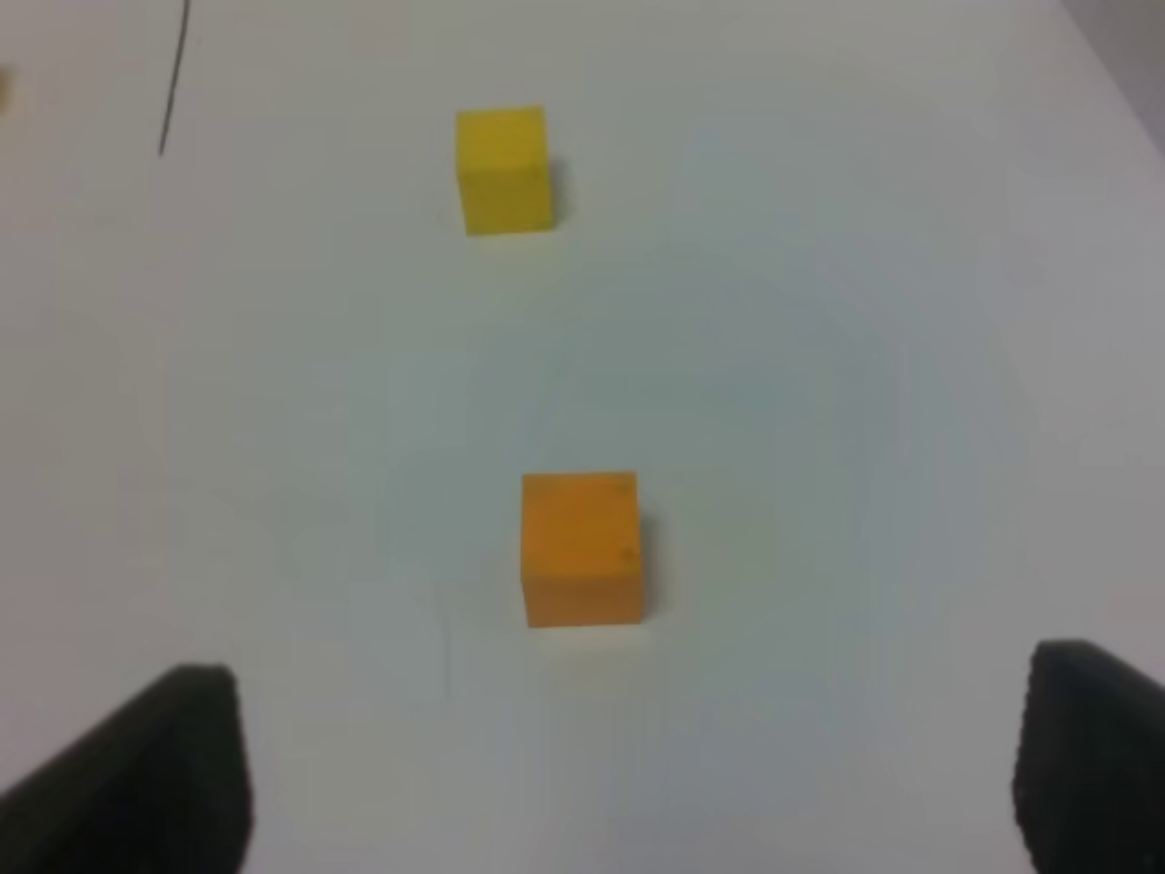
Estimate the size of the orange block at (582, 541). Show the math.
True size ≈ 5.3 cm
Endpoints: (582, 474), (582, 625)
Size in the image = 625 - 474 = 151 px
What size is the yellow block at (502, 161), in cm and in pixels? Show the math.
True size ≈ 5.4 cm
Endpoints: (500, 109), (507, 231)
Size in the image = √((507 - 500)² + (231 - 109)²) = 122 px
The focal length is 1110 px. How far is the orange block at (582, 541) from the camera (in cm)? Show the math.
Depth = focal length · true size / size in the image = 1110 · 5.3 / 151 = 39.0 cm
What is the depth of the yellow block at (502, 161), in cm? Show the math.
Depth = focal length · true size / size in the image = 1110 · 5.4 / 122 = 49.1 cm
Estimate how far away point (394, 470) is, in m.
0.44
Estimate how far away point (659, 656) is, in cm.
38.8
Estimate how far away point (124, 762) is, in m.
0.10
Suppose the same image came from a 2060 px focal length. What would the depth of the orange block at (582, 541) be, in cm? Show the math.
Depth = focal length · true size / size in the image = 2060 · 5.3 / 151 = 72.3 cm
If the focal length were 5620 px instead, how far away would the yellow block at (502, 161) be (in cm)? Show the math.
Depth = focal length · true size / size in the image = 5620 · 5.4 / 122 = 248.8 cm
